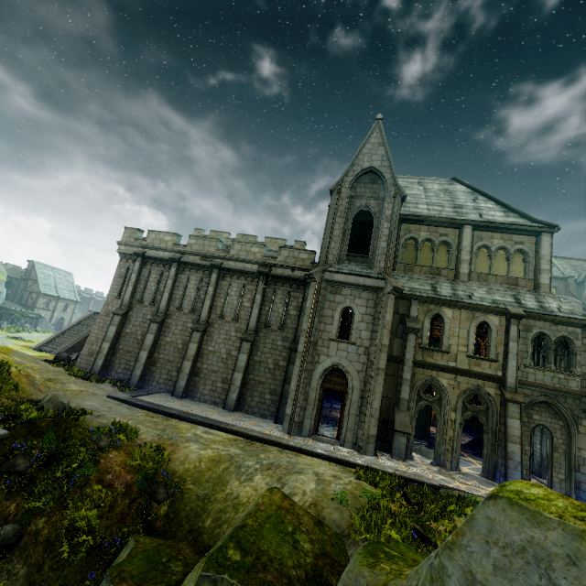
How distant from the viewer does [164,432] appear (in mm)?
12078

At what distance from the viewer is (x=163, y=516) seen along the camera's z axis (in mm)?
8820

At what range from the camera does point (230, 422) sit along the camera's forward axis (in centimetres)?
1491

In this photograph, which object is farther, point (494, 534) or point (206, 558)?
point (206, 558)

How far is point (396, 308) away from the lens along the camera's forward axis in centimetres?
1661

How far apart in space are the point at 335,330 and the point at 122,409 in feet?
36.5

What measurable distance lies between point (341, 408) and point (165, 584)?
33.9 ft

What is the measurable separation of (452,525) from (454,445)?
6368 mm

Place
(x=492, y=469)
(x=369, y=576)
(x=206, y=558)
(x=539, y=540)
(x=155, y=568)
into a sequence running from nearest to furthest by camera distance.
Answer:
(x=539, y=540)
(x=369, y=576)
(x=206, y=558)
(x=155, y=568)
(x=492, y=469)

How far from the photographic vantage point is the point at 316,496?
8.85 m

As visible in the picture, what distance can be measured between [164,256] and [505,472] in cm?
2320

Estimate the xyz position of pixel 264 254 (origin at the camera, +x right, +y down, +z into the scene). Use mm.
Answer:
(-1972, -2660, 20031)

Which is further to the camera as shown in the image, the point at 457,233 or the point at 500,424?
the point at 457,233

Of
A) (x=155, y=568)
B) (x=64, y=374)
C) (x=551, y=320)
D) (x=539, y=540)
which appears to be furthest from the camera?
(x=64, y=374)

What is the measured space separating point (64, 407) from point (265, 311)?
36.8ft

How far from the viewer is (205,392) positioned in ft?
60.3

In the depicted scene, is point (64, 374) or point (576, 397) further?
point (64, 374)

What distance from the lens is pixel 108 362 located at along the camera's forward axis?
19875 mm

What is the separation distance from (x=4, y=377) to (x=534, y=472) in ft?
87.0

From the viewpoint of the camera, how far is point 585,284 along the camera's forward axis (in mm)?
43344

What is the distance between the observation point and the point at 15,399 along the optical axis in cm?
1133

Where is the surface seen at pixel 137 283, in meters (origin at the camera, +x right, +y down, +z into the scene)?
(-11.35, -0.70, 21.42)

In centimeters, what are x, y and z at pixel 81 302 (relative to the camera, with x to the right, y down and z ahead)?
(-5141, 234, 7138)
